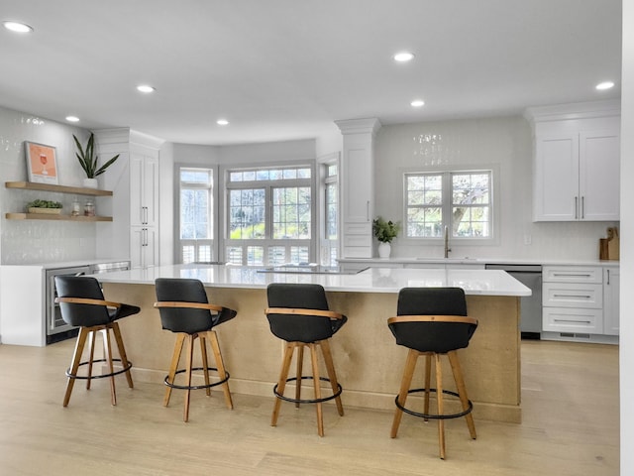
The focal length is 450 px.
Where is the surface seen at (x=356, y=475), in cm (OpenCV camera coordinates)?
(19, 116, 221)

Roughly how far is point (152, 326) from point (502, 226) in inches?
169

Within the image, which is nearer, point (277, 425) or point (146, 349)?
point (277, 425)

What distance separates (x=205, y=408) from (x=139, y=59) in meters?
2.79

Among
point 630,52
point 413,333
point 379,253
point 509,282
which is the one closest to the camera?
point 630,52

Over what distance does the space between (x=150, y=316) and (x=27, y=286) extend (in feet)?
7.47

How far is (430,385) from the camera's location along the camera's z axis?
2949mm

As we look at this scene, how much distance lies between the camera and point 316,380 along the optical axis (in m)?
2.70

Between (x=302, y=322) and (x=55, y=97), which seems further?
(x=55, y=97)

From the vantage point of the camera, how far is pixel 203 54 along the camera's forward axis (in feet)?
11.9

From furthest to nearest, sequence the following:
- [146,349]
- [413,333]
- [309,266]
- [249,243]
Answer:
[249,243] → [309,266] → [146,349] → [413,333]

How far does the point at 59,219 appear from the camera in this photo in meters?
5.47

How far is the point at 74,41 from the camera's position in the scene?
3.35m

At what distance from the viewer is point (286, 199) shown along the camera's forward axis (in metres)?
7.13

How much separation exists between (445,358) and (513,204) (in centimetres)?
337

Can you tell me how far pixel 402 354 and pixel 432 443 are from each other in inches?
23.7

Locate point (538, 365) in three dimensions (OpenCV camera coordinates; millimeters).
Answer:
(1983, 1140, 4059)

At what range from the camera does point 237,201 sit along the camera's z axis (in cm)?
740

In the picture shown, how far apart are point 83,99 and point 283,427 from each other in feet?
13.2

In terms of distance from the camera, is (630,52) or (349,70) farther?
(349,70)

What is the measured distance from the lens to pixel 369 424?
2.80 metres

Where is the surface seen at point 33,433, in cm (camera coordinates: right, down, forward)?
(-168, 116, 269)

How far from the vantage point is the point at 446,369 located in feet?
9.64
